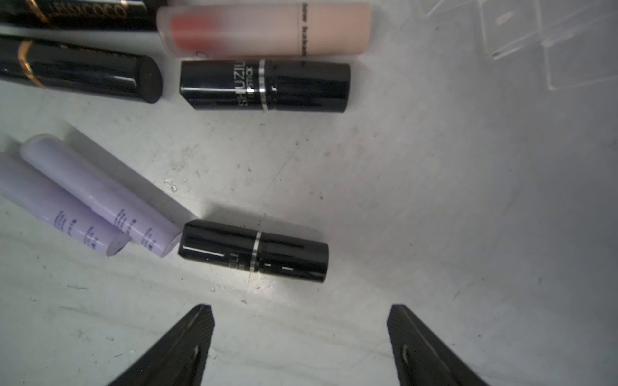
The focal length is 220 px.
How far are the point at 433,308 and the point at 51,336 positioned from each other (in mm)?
245

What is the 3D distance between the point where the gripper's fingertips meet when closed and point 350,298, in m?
0.050

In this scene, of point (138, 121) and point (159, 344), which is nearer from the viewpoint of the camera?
point (159, 344)

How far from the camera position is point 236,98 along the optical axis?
0.322 feet

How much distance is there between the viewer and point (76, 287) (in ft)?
0.438

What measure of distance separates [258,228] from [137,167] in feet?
0.242

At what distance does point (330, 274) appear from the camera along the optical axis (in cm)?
13.1

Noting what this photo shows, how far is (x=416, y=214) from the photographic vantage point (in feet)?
0.405

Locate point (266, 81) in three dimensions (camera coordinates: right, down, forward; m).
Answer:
(-0.015, -0.046, 0.095)

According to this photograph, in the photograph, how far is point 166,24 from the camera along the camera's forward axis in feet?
0.314

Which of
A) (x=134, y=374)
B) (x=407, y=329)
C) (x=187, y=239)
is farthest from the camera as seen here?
(x=187, y=239)

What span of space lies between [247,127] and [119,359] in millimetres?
165

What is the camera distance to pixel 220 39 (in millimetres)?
97

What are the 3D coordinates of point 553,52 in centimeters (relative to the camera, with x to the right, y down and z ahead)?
(12.6, -6.6, 10.8)

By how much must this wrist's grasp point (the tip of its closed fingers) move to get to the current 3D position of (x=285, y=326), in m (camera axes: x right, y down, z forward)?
(-0.010, 0.029, 0.042)

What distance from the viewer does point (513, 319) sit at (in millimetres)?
135

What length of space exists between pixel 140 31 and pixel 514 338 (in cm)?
26.7

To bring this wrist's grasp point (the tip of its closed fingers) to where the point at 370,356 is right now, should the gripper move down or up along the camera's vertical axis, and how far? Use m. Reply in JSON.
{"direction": "down", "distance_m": 0.049}

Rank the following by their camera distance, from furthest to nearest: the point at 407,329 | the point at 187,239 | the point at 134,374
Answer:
the point at 187,239
the point at 407,329
the point at 134,374

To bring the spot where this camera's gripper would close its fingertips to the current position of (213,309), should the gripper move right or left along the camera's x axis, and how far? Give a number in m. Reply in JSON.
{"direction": "left", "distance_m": 0.055}

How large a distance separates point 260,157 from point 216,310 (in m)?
0.094

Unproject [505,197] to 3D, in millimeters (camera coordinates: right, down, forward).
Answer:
(116, 3, 121)

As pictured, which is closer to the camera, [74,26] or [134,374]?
[134,374]

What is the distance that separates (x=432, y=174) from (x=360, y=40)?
75 millimetres

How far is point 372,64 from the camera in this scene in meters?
0.110

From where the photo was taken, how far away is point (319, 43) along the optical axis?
0.096 metres
